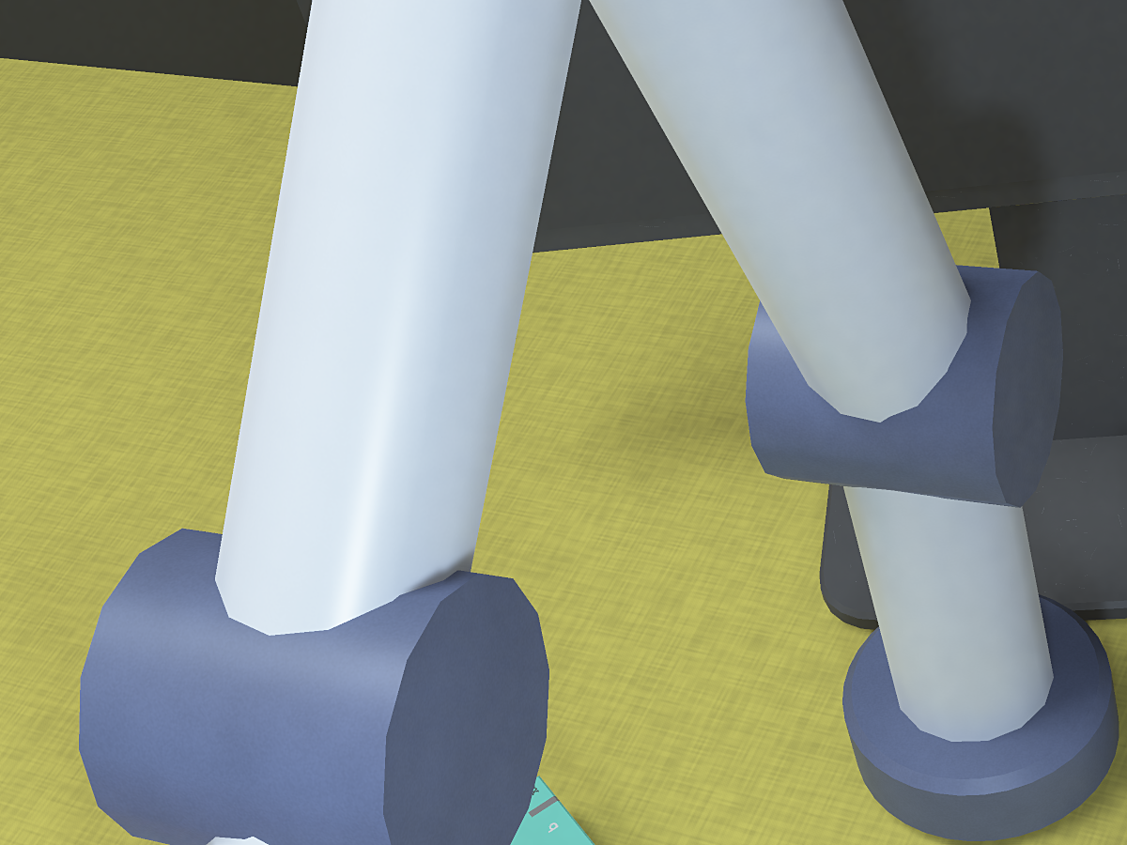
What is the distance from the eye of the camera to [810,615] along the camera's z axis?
0.94 metres

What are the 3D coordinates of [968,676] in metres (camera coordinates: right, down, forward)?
(0.139, 0.087, 0.805)

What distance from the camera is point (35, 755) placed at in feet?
3.26

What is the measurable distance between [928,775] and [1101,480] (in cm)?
17.4

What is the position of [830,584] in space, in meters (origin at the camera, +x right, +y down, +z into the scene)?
(0.106, 0.064, 0.934)

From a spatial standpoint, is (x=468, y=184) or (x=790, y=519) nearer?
(x=468, y=184)

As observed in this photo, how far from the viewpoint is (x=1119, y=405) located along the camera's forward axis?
94.0 cm

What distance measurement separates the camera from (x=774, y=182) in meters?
0.61

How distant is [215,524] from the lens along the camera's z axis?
3.514ft

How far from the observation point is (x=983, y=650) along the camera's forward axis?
0.80m

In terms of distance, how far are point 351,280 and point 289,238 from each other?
0.02 m

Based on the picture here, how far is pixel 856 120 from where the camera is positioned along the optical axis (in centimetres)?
61.0

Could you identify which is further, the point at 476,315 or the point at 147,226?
the point at 147,226

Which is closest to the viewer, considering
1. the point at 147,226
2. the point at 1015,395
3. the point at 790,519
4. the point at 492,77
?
the point at 492,77

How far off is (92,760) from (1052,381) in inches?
14.12

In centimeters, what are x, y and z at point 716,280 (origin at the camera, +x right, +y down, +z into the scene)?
(7.2, -6.7, 110.3)

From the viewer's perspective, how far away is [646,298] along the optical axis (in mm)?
1107

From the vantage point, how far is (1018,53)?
2.681ft

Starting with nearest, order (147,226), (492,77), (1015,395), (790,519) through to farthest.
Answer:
(492,77) → (1015,395) → (790,519) → (147,226)

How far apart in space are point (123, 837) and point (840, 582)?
1.003 feet

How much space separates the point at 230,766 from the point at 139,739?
0.081 feet

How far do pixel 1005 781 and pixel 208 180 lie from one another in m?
0.63
